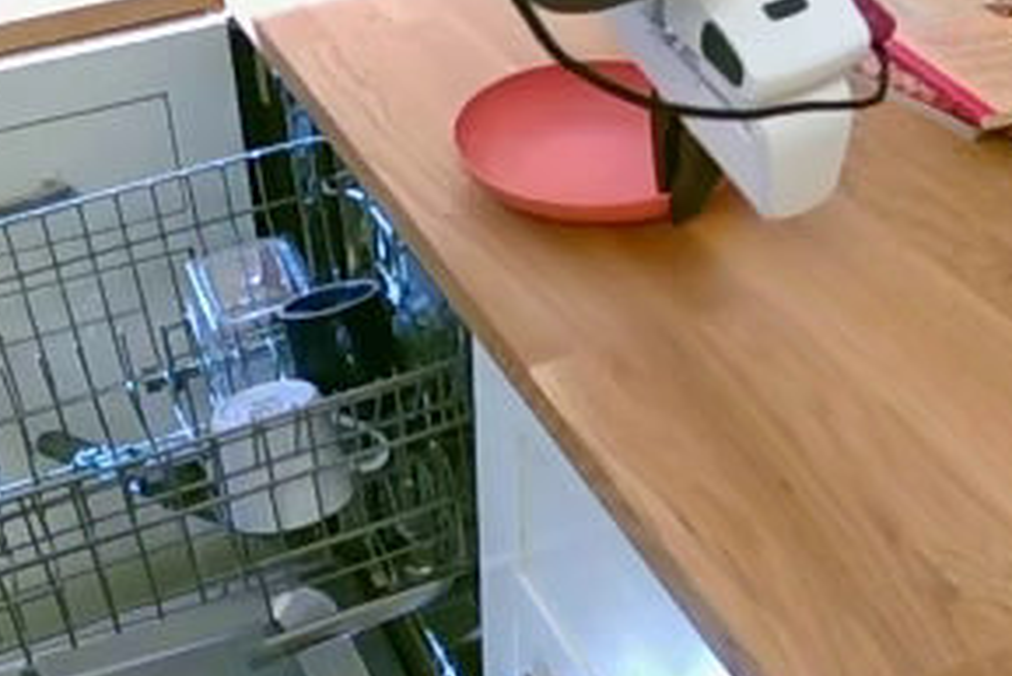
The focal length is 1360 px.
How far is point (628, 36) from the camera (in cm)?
74.4
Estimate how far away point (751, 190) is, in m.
0.671
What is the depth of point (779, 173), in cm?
63.7
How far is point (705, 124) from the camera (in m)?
0.693
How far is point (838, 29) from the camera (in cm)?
61.2
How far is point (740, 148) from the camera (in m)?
0.666
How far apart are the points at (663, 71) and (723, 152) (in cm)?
6.1
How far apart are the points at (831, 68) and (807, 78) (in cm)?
1.3
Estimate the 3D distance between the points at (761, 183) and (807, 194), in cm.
2.2
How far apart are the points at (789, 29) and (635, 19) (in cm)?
12.9
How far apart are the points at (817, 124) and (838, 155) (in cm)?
2.7
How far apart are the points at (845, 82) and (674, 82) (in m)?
0.104
